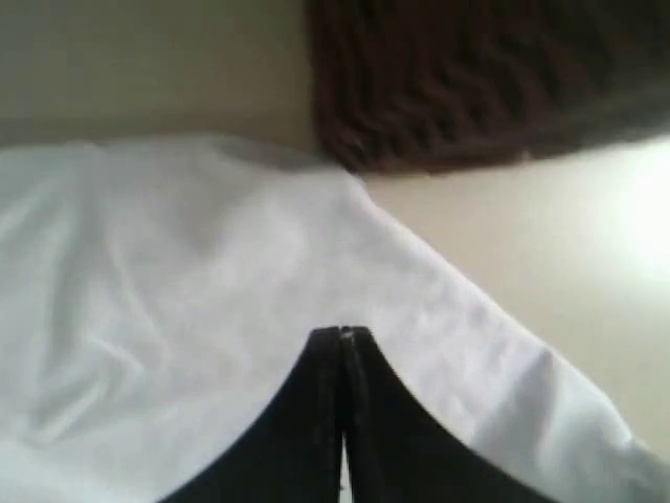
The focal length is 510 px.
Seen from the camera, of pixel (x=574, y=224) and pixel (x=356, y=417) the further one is pixel (x=574, y=224).
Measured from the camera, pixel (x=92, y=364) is seven inches away.
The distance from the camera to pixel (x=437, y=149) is six inches.
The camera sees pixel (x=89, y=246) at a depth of seven inches.
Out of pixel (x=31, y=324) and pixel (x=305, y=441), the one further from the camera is pixel (x=31, y=324).
